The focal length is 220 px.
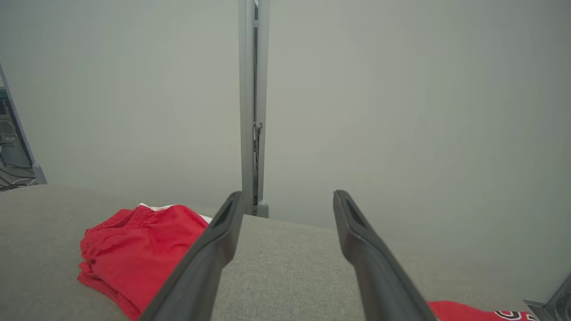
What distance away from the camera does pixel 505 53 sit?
0.445m

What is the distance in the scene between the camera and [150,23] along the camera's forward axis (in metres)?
0.586

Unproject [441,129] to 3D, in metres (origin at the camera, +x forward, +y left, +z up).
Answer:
(0.531, -0.380, 0.118)

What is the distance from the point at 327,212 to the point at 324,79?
38.5cm

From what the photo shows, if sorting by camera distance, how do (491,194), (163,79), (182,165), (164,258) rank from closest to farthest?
(164,258) → (491,194) → (163,79) → (182,165)

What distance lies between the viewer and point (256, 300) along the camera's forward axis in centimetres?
25.9

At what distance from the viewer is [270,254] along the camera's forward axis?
1.100ft

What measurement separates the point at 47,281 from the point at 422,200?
76.0cm

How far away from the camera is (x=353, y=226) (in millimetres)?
82

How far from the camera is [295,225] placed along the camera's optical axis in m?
0.428

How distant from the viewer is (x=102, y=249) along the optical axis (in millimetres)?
267

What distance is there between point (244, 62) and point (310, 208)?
1.508ft

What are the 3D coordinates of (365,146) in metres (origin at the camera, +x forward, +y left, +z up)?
(0.591, -0.216, 0.086)

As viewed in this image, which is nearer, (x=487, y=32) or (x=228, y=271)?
(x=228, y=271)

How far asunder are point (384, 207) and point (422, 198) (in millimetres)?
100

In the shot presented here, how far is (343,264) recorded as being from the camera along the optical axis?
1.084ft

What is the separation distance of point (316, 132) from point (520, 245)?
646 mm

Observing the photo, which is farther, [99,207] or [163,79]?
[163,79]

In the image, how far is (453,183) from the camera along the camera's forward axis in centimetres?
57.0

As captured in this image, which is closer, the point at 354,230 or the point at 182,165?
the point at 354,230

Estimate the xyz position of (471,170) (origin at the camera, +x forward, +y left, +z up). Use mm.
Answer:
(547, -472, 18)

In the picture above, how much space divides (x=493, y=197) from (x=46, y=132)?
1.527m

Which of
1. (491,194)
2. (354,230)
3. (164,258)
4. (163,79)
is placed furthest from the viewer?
(163,79)
